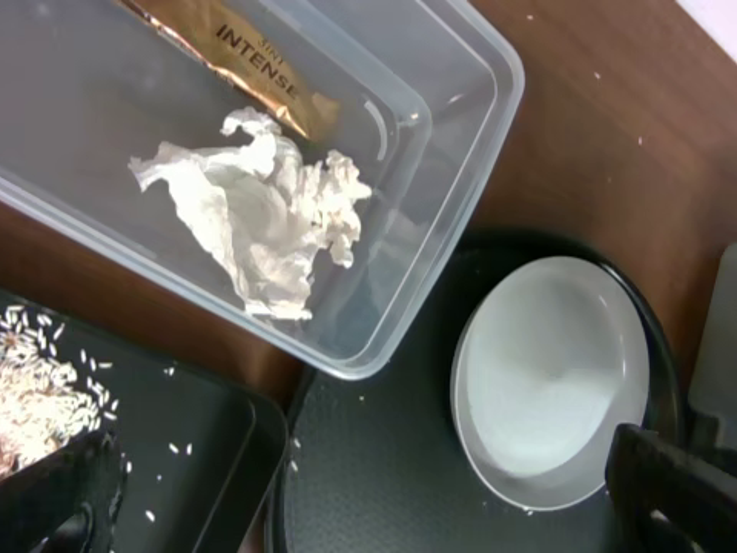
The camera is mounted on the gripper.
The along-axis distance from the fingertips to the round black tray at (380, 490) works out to 164 millimetres.
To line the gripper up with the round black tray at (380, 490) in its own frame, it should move 7 millimetres to the right and 201 millimetres down.
